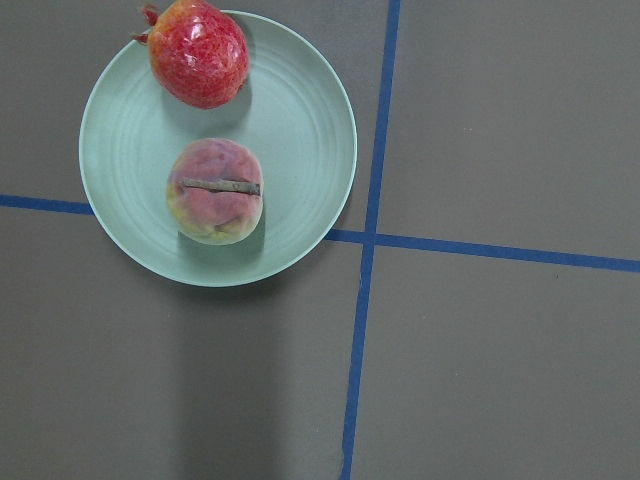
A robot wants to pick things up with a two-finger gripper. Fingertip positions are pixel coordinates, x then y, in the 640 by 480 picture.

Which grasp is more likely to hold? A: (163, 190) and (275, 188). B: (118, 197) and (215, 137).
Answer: A

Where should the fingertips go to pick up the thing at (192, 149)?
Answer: [[190, 243], [247, 144]]

